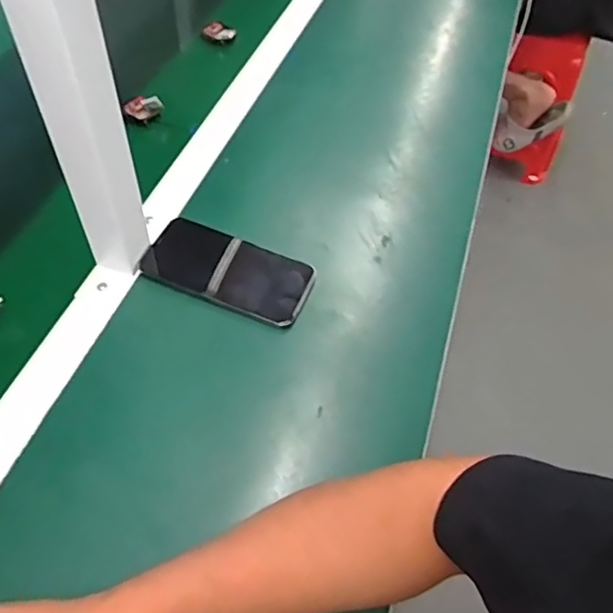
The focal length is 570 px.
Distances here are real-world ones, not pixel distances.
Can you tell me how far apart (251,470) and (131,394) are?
0.12 meters

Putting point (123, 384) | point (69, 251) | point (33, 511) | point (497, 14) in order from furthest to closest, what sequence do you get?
point (497, 14) > point (69, 251) > point (123, 384) > point (33, 511)

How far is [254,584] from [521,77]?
4.511 ft

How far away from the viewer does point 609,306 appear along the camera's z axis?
1516 mm

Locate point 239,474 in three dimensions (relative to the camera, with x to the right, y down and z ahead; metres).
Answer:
(-0.054, 0.136, 0.459)

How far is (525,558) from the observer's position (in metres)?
0.32

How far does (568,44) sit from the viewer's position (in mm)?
1324

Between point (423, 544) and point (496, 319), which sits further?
point (496, 319)

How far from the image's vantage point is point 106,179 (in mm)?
445

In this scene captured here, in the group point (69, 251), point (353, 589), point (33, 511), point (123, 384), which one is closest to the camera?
point (353, 589)

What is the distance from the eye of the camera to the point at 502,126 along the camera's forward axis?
1448 mm

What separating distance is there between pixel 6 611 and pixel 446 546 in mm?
255

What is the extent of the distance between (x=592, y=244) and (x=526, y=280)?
0.24 meters

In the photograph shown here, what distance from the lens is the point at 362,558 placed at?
344 millimetres

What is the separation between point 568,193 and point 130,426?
1.53 metres

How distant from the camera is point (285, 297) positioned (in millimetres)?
527

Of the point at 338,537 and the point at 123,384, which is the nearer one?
the point at 338,537

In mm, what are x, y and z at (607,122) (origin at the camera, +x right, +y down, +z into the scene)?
(884, -540, 1658)

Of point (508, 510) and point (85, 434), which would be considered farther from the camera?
point (85, 434)

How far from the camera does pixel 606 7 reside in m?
1.26

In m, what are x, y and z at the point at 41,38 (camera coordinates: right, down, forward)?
(-0.166, -0.168, 0.354)

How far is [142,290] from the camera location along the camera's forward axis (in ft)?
1.71

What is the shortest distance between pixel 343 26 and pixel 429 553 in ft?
2.47
